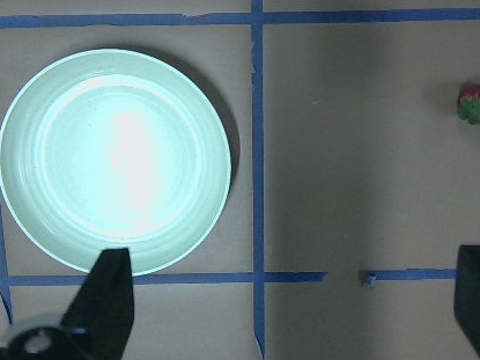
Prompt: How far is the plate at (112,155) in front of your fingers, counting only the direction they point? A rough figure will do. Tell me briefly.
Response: 309 millimeters in the pointing direction.

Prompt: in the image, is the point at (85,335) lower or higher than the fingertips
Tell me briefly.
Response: In the image, the point at (85,335) appears lower than the fingertips.

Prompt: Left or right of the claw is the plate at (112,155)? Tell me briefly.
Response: Hmm, left.

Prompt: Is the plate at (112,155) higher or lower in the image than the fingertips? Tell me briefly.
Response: In the image, the plate at (112,155) appears higher than the fingertips.

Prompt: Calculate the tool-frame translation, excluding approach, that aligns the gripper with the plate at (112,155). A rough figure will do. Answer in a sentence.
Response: Go 143 millimeters left and 48 millimeters down.

